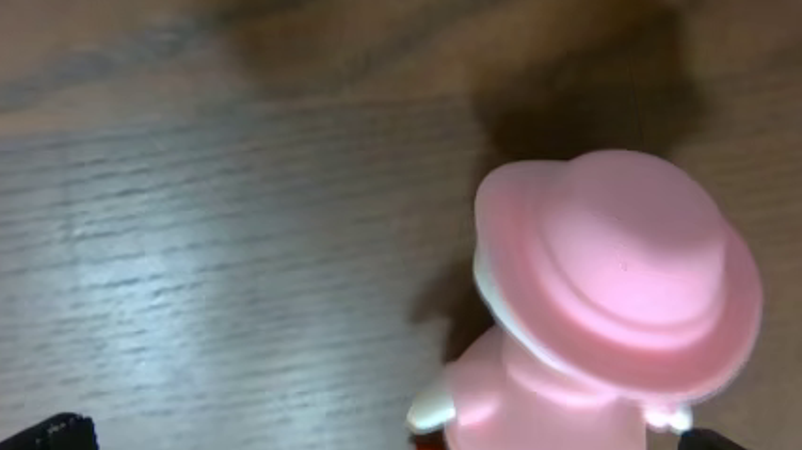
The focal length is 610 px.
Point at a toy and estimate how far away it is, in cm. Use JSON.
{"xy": [614, 260], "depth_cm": 11.8}
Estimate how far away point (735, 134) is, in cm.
16.3
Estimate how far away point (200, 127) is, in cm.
14.9
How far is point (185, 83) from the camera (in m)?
0.144
